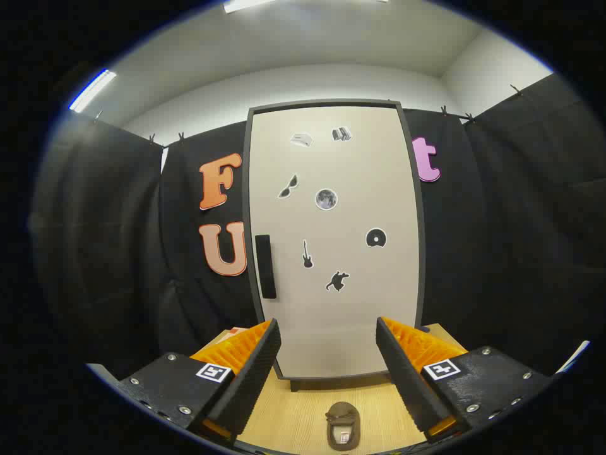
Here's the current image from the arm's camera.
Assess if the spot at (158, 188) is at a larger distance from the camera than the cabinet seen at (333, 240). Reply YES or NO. YES.
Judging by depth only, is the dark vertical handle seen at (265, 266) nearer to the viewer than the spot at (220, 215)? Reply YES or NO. YES.
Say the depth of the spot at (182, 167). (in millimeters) 1069 millimeters.
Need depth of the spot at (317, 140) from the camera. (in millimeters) 402 millimeters.
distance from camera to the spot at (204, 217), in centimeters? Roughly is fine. 104 centimeters.
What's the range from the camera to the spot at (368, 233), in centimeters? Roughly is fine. 38 centimeters.
